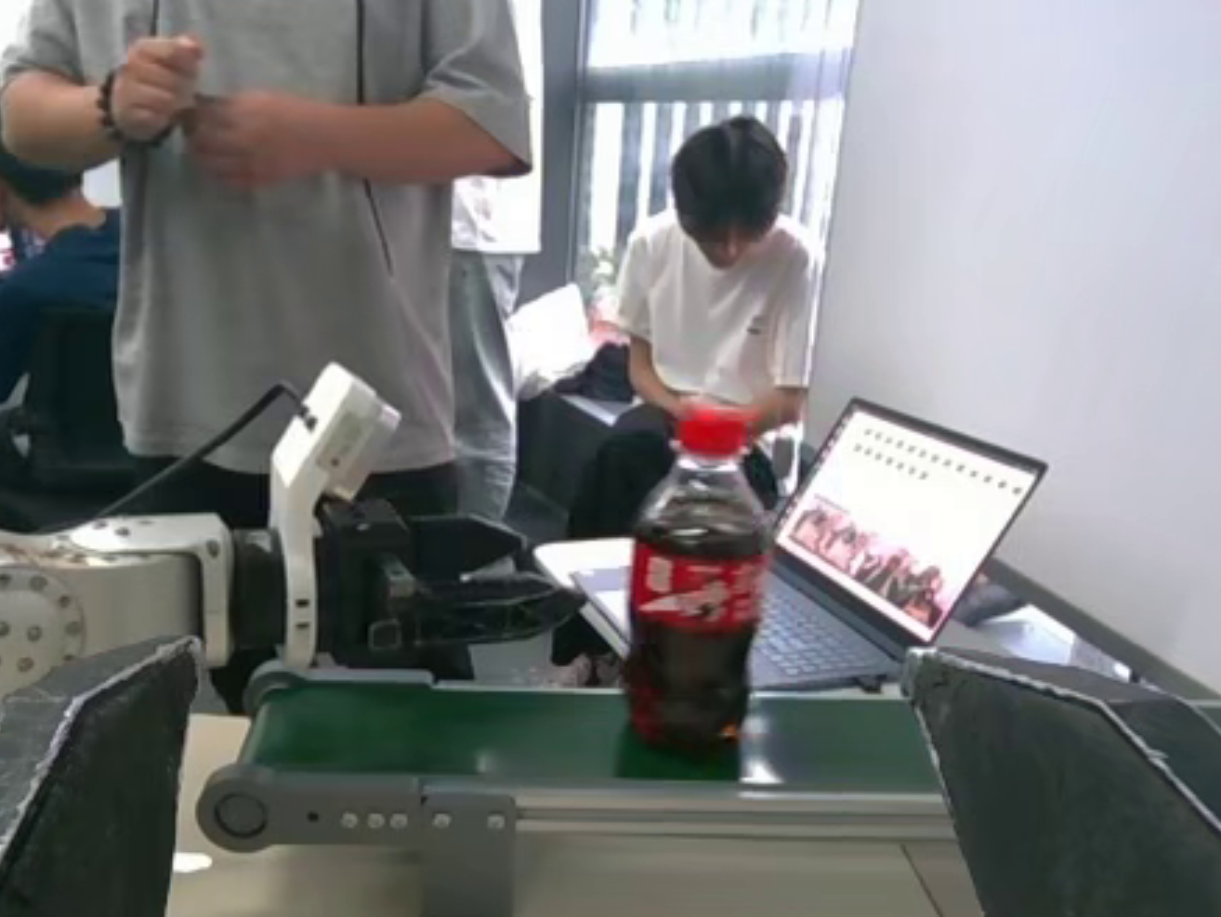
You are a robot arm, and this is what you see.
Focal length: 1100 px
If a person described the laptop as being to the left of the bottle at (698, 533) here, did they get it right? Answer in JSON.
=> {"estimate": "no"}
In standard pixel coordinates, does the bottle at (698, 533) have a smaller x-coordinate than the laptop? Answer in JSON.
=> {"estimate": "yes"}
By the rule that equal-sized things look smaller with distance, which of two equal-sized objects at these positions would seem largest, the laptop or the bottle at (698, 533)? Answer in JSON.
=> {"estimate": "the bottle"}
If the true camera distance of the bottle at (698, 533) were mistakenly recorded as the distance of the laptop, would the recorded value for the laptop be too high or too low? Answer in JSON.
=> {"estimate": "too low"}
